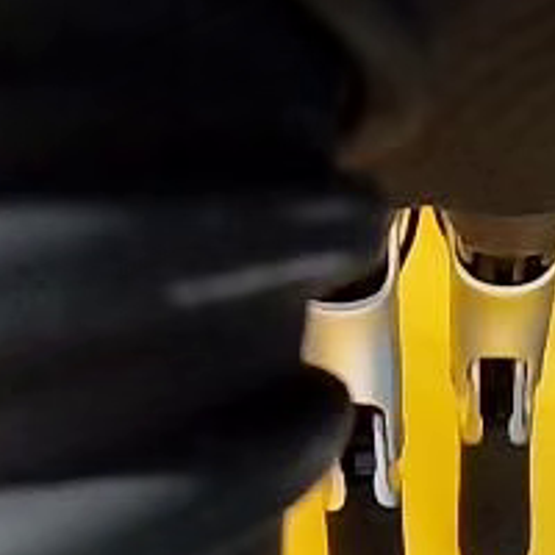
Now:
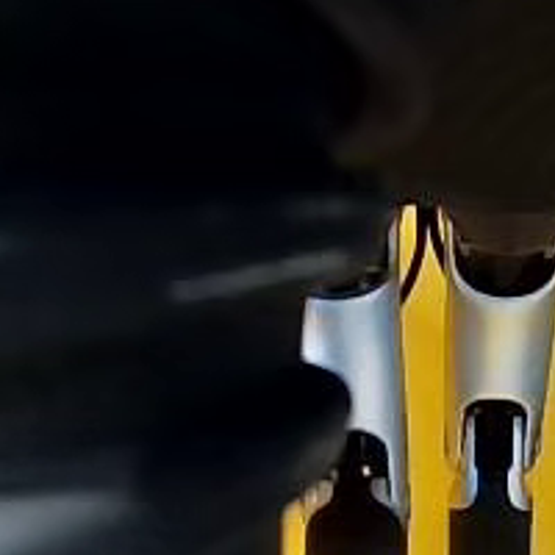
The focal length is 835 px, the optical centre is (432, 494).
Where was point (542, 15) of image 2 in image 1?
on the gripper
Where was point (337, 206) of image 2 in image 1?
on the gripper
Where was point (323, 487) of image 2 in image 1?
hidden
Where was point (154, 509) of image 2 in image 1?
on the gripper
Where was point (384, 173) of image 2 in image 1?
on the gripper
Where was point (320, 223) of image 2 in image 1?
on the gripper
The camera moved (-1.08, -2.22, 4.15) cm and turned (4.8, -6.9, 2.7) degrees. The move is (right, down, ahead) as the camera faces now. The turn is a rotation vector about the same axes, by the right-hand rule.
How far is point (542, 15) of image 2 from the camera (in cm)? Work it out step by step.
Match in image 1: it moves with the camera, so can't triangulate
Depth by eye ≈ 5.8 cm
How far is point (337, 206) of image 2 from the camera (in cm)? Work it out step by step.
Match in image 1: it moves with the camera, so can't triangulate
Depth by eye ≈ 6.2 cm
